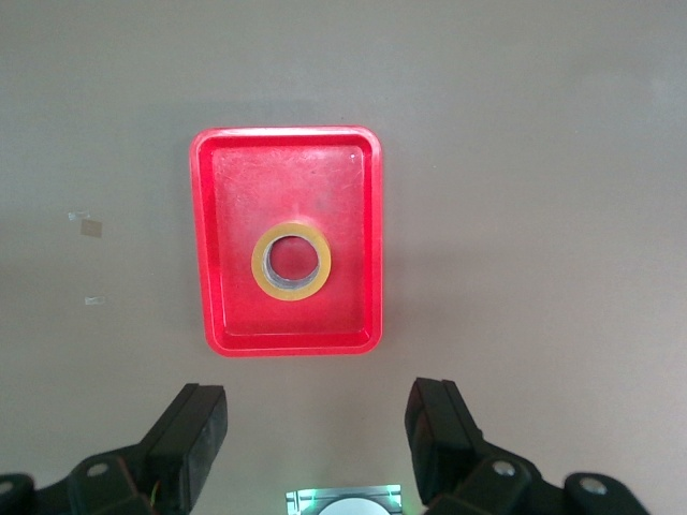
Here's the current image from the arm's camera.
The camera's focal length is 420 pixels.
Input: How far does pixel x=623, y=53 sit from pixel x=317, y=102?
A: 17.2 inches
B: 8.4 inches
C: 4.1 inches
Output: A
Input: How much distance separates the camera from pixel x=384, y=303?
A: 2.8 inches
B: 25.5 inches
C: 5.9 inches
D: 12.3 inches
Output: B
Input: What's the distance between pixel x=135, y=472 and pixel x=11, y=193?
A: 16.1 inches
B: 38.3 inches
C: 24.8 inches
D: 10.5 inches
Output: C
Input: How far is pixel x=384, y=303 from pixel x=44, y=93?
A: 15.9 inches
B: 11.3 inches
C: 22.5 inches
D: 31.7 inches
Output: C
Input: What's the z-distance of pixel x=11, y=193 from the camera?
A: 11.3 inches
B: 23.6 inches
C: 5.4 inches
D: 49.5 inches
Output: B
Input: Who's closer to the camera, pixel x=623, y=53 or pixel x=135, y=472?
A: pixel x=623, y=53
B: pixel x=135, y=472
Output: B
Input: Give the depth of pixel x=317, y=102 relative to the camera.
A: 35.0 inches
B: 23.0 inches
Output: B
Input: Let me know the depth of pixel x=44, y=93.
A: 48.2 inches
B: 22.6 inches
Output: B
